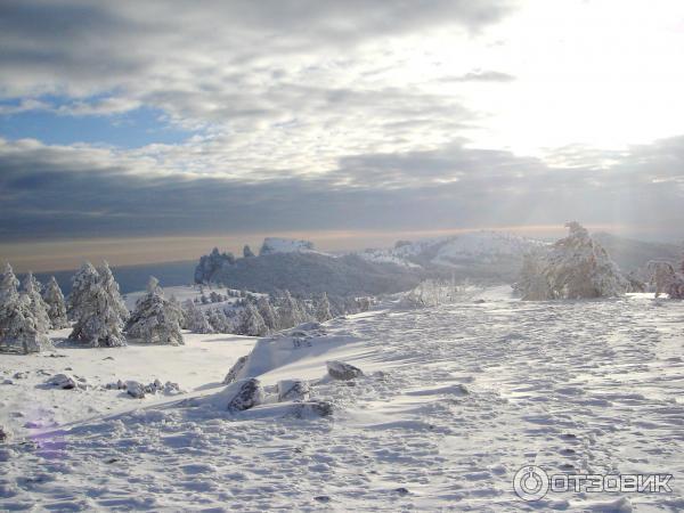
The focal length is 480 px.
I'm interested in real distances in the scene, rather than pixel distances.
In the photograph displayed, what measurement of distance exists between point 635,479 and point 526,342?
9864mm

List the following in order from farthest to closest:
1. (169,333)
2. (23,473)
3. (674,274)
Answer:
(169,333), (674,274), (23,473)

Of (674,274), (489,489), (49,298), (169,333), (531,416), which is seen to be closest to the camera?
(489,489)

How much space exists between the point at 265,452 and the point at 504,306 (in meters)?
21.8

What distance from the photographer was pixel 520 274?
64062 millimetres

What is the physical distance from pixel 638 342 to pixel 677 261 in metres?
18.8

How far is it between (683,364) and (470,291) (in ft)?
126

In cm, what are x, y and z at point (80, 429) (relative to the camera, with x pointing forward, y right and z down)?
(907, -494, 326)

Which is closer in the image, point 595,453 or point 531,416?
point 595,453

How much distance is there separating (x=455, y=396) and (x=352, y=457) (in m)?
3.34

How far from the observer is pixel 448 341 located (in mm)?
16797

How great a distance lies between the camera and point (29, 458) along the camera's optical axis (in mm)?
7445

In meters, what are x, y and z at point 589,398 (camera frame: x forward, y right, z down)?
(8.74, 4.51, 2.58)

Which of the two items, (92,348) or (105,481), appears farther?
(92,348)

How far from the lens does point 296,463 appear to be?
22.8 feet

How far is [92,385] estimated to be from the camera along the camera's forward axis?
15.7 m

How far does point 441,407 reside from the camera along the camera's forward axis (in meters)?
8.88

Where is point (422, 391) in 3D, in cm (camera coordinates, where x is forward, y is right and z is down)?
(1023, 171, 288)

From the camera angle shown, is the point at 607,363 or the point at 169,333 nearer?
the point at 607,363

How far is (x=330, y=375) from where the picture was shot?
40.1ft

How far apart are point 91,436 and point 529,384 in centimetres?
860

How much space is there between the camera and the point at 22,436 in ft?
34.6

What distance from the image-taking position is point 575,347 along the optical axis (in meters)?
13.7
